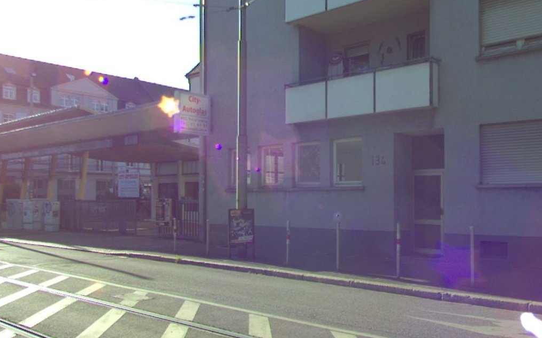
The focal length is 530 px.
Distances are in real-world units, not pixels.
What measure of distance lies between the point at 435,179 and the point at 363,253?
2.61 meters

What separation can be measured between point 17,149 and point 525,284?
29080 millimetres

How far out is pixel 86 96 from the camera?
7594 centimetres

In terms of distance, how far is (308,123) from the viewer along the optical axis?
15.1 m

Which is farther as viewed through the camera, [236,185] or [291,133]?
[236,185]

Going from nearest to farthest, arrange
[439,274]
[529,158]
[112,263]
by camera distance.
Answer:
[439,274] < [529,158] < [112,263]

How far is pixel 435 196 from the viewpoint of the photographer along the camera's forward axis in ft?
43.4

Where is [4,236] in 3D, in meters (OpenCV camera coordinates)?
(-11.81, 2.95, 24.25)

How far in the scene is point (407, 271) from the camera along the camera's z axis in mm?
10622

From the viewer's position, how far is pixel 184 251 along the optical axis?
15.6 metres

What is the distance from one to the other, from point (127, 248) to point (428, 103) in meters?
10.8

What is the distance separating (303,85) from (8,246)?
12.6m

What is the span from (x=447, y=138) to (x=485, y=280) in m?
3.85

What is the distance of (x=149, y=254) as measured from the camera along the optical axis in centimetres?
1553

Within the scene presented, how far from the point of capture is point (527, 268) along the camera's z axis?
10607 mm

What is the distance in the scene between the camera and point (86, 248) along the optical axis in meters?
18.2

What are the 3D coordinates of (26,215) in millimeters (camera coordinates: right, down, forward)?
(-12192, 2272, 27258)

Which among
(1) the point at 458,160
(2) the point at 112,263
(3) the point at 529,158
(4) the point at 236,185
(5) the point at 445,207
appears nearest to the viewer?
(3) the point at 529,158

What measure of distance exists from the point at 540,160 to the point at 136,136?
1625 centimetres

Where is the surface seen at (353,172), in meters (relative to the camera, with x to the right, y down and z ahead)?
(3.27, 0.13, 20.75)

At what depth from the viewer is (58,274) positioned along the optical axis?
36.4ft

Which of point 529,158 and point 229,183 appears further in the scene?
point 229,183

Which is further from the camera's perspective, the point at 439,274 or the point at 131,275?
the point at 131,275
